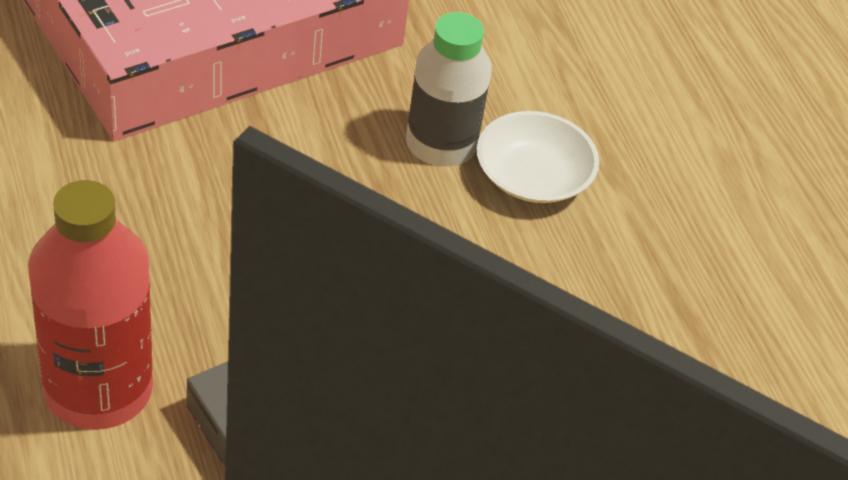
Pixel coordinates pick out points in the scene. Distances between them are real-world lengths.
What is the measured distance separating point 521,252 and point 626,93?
0.170 m

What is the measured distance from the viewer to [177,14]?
1057mm

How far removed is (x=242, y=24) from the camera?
105.7 centimetres

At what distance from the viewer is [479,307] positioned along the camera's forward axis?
44.6cm

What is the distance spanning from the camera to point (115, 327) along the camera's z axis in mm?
849

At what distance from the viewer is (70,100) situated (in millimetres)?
1074

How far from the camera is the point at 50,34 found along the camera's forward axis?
1098mm

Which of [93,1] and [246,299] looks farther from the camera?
[93,1]

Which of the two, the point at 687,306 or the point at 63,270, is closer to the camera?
the point at 63,270

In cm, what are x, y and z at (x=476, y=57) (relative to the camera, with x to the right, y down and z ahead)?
(3.2, -11.2, 101.8)

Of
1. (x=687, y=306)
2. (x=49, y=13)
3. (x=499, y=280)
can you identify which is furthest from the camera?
(x=49, y=13)

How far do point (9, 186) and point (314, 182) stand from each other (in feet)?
2.012

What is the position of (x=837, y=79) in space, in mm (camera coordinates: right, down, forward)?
(292, -113, 1165)

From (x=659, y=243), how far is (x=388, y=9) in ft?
0.791

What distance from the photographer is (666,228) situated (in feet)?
3.459

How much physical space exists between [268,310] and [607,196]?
1.939 feet

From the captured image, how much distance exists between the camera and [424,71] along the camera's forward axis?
1.023m

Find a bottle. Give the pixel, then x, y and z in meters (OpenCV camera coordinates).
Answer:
[92,311], at (-0.167, 0.036, 0.833)
